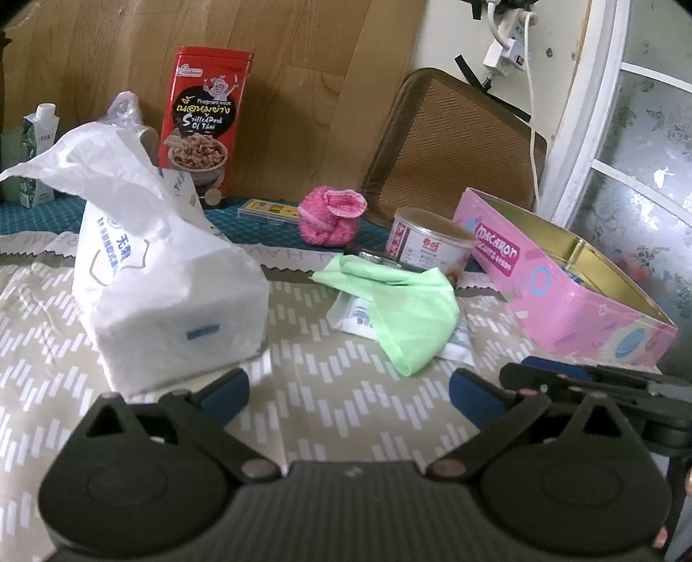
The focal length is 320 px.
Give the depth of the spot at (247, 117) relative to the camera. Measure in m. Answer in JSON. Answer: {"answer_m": 0.386}
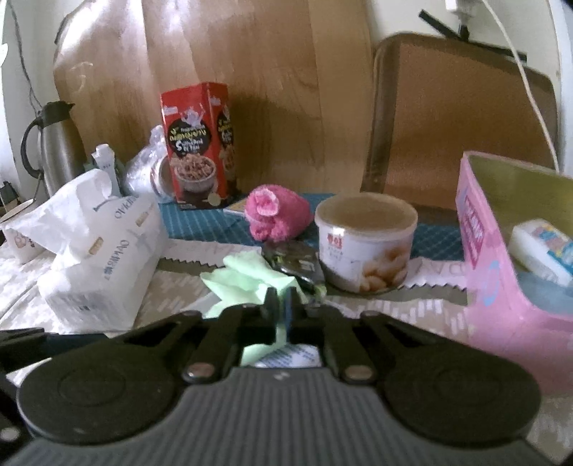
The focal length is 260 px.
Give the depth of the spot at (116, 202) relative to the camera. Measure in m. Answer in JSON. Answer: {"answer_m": 0.235}
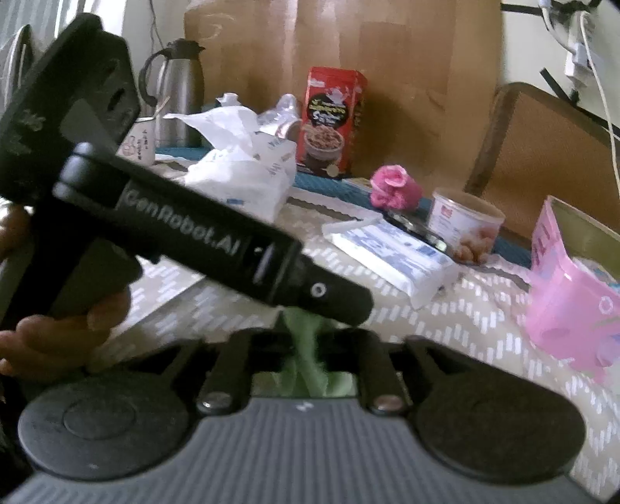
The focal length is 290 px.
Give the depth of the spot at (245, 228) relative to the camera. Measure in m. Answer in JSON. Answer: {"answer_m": 0.076}
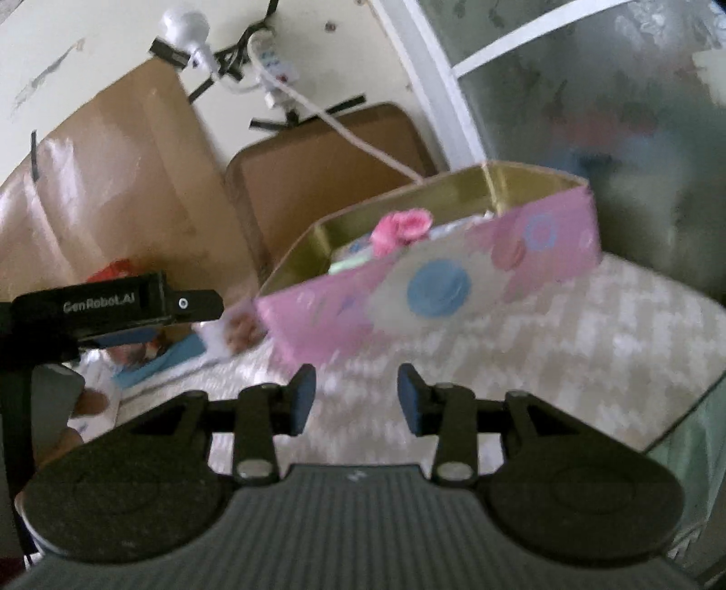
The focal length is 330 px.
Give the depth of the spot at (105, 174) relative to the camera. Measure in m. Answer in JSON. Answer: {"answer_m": 0.506}
